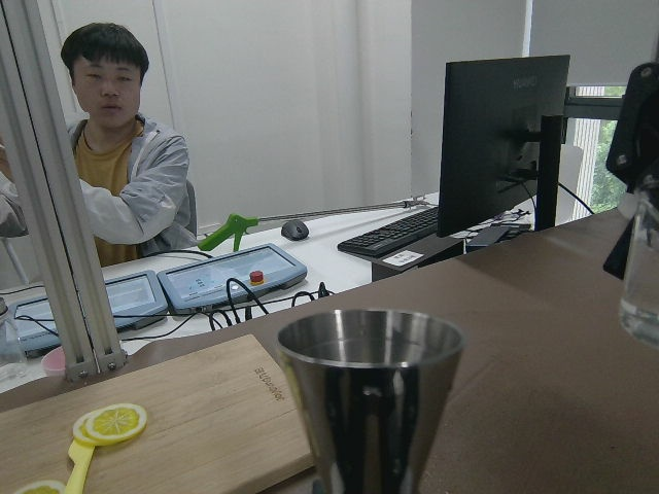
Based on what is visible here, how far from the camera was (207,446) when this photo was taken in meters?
0.46

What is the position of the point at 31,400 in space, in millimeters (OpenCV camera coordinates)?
(-351, 178, 560)

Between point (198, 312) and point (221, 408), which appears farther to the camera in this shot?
point (198, 312)

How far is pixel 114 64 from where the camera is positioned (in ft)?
4.15

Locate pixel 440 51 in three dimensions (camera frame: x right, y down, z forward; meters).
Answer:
(0.526, -0.946, 2.288)

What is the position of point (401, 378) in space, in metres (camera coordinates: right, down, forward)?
(0.020, 0.036, 0.135)

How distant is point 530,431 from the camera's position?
0.47 metres

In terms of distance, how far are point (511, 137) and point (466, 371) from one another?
2.001 feet

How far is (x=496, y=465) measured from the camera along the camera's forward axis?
435 millimetres

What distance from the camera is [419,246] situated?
3.511 ft

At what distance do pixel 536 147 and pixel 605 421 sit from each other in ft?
2.52

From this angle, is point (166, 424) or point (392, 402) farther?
point (166, 424)

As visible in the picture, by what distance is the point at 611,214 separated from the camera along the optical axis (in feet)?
3.54

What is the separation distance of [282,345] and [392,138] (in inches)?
93.90

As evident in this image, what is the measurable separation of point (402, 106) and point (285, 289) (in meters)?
1.57

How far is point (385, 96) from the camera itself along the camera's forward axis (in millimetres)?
2415

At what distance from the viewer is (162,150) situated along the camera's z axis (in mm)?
1360

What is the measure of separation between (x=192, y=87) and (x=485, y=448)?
2385 millimetres

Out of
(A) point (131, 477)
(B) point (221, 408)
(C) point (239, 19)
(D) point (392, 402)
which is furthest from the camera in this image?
(C) point (239, 19)

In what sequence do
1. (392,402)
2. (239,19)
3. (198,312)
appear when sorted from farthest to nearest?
(239,19) > (198,312) > (392,402)

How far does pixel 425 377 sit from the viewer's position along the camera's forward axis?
13.7 cm

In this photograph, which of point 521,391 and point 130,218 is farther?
point 130,218

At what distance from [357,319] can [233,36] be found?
2605 mm
